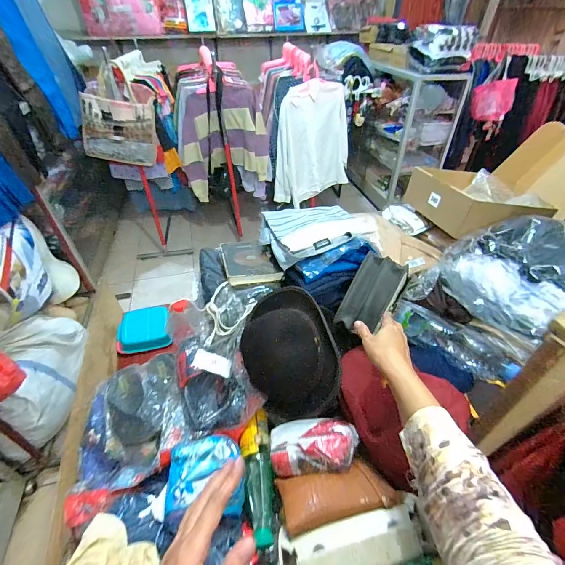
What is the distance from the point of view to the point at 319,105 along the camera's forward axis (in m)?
1.964

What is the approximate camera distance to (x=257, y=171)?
2089 mm

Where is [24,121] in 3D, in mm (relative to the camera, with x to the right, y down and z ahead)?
(-1371, -859, 1722)

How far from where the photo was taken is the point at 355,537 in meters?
0.447

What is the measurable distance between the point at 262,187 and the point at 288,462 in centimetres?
190.8

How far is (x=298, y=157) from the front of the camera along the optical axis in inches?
83.11

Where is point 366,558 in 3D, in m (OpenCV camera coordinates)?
(0.111, 0.367, 0.431)

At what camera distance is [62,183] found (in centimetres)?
207.8

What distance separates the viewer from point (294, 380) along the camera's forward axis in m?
0.646

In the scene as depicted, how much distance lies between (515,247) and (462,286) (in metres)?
0.133

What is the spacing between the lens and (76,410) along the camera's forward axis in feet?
2.296

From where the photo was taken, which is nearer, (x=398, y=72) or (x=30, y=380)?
(x=30, y=380)

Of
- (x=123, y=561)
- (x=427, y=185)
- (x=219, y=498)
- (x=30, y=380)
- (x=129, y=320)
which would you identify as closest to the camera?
(x=219, y=498)

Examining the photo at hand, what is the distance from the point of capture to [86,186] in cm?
235.2

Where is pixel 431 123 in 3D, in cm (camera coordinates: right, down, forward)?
(106.7, -113.4, 231.6)

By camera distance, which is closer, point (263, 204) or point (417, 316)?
point (417, 316)

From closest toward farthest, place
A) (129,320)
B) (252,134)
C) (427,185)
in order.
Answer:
(427,185), (129,320), (252,134)

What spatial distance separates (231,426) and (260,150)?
178.2 cm

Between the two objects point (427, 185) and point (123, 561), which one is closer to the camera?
point (123, 561)

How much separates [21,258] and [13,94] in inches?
38.09

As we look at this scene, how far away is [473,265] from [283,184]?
1638 millimetres

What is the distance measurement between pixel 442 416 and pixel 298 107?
1.953m

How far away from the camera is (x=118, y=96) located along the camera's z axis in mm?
1770
